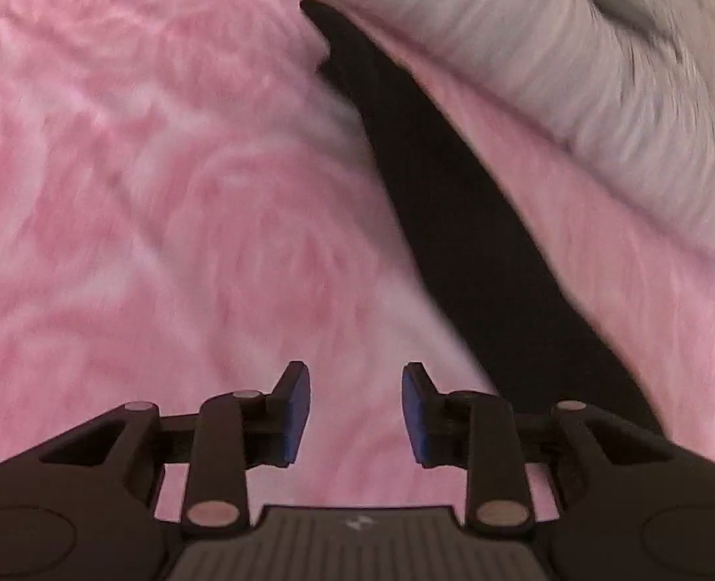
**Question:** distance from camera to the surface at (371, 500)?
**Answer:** approximately 20.4 cm

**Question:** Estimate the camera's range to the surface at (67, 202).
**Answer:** approximately 17.9 cm

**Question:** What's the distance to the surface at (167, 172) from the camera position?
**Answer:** approximately 20.8 cm

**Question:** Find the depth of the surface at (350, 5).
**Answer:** approximately 30.3 cm

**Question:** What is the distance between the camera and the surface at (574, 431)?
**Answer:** approximately 8.3 cm

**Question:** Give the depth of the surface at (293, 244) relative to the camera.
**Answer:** approximately 23.0 cm

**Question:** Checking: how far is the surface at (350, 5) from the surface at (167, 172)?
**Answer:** approximately 19.1 cm

